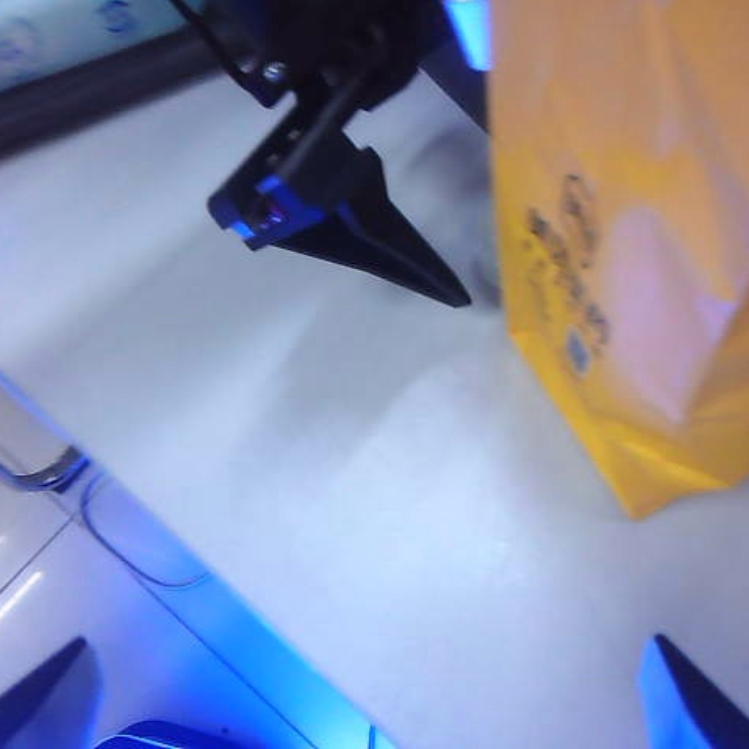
Could you tell me the side and height adjustment to line the gripper up with the bag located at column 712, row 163?
53 millimeters right and 49 millimeters up.
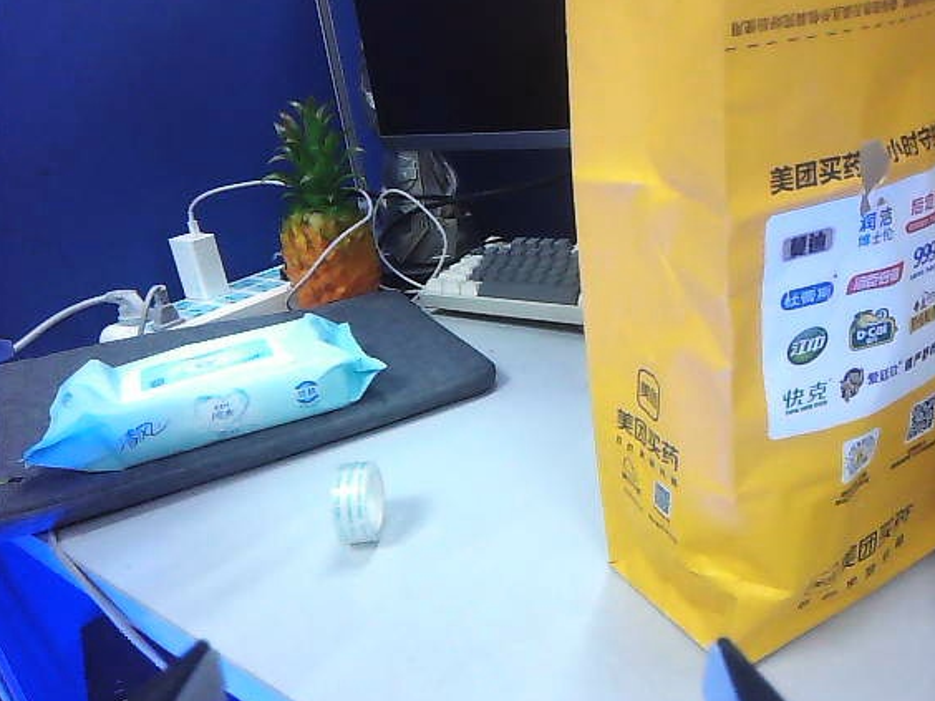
Could you tell me the side and height adjustment to line the gripper up with the bag located at column 781, row 125?
81 millimeters right and 21 millimeters up.
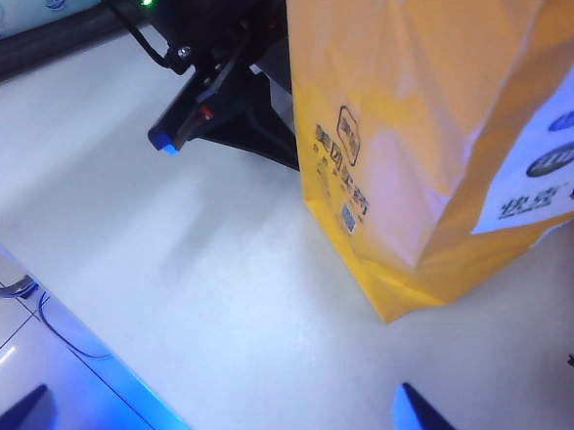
Could you tell me the side and height adjustment to line the gripper up with the bag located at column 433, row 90?
49 millimeters right and 51 millimeters up.
